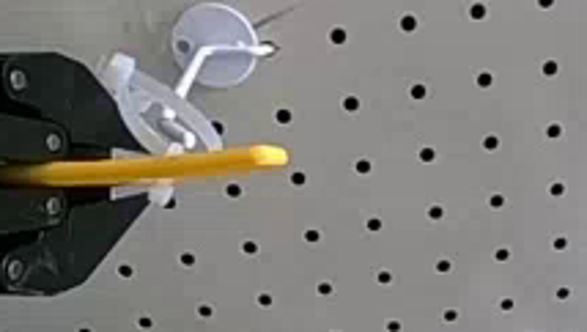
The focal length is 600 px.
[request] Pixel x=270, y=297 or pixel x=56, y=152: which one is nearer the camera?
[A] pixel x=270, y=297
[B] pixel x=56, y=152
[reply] [B] pixel x=56, y=152
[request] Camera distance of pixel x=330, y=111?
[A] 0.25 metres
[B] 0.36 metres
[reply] [A] 0.25 metres
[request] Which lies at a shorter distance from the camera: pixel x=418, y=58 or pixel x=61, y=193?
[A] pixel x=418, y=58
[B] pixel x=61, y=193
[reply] [B] pixel x=61, y=193
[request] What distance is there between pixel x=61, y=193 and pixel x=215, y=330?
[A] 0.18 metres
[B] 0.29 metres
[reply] [A] 0.18 metres
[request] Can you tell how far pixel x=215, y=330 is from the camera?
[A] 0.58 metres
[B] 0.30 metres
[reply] [B] 0.30 metres
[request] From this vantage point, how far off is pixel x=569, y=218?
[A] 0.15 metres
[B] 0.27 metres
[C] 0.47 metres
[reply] [B] 0.27 metres
